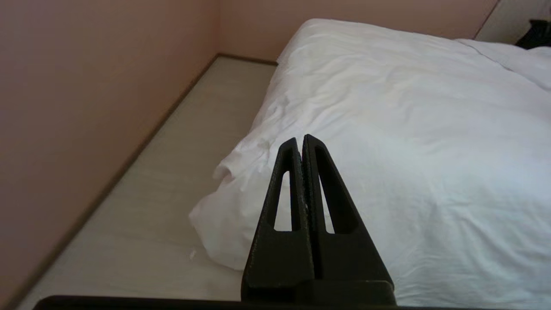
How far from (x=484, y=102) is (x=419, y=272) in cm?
72.6

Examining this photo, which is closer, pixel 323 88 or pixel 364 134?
pixel 364 134

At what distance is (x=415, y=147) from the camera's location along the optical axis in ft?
2.339

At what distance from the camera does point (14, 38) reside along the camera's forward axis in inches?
29.04

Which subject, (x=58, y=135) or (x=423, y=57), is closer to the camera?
(x=58, y=135)

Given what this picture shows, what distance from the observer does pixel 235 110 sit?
6.237 feet

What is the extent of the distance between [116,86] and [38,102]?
15.21 inches

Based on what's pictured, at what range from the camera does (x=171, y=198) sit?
124.8 cm

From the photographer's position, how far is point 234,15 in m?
2.573

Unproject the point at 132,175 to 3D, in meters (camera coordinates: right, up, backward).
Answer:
(-0.678, -0.084, -1.326)

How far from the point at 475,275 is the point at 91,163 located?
52.13 inches

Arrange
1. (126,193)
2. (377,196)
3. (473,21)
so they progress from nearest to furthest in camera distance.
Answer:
1. (377,196)
2. (126,193)
3. (473,21)

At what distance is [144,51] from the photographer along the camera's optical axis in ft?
4.521

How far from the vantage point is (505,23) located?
247.8cm

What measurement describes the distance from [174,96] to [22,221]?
1.165m

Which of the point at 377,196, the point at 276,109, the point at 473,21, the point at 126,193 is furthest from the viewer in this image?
the point at 473,21

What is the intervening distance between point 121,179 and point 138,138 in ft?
0.827

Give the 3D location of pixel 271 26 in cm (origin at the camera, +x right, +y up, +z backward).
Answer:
(-4.4, 123.0, -262.6)

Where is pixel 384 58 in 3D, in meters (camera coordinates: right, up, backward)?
(0.511, 0.466, -1.318)

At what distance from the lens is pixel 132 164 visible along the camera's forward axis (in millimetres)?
1385

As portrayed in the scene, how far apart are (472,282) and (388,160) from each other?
390 mm

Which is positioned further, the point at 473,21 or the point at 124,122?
the point at 473,21

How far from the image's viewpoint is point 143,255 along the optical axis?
103.1 centimetres
